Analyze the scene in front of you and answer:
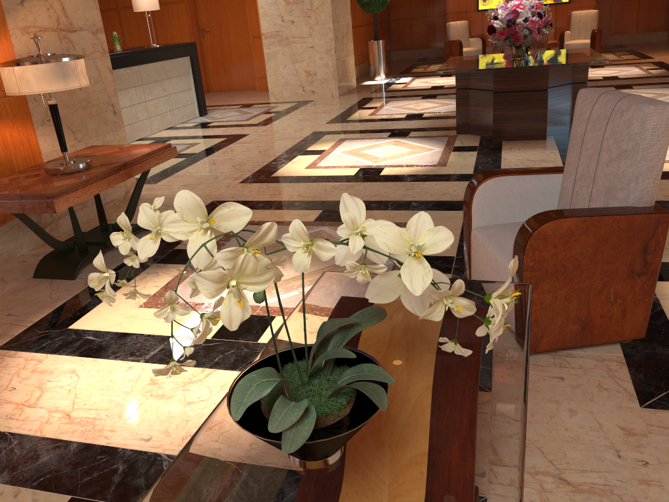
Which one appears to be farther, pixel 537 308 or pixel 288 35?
pixel 288 35

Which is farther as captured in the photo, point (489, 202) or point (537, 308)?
point (489, 202)

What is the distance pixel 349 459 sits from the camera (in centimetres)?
124

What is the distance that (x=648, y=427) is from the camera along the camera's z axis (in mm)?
1951

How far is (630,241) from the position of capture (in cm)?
219

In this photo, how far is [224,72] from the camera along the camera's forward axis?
40.4 feet

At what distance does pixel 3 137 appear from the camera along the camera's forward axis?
3.80m

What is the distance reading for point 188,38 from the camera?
11.9 meters

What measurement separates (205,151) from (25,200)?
3.77 m

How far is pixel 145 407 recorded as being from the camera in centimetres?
229

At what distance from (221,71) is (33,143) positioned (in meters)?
8.84

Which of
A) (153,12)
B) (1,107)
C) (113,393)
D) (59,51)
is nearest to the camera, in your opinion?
(113,393)

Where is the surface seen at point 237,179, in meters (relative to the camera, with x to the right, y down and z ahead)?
(-0.90, -0.67, 5.43)

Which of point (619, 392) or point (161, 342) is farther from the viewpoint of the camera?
point (161, 342)

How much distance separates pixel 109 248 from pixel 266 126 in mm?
4572

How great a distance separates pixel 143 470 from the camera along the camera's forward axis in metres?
1.97

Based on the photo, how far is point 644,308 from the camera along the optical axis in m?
2.30

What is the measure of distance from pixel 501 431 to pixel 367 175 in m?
4.02

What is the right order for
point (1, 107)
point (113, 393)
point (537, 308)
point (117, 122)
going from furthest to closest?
point (117, 122), point (1, 107), point (113, 393), point (537, 308)

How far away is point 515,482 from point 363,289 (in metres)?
0.92

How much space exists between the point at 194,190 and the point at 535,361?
143 inches

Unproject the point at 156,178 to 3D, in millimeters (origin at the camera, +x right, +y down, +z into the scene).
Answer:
(-1754, -712, 5731)

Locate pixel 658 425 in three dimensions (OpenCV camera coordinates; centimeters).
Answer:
(107, 58, 195)
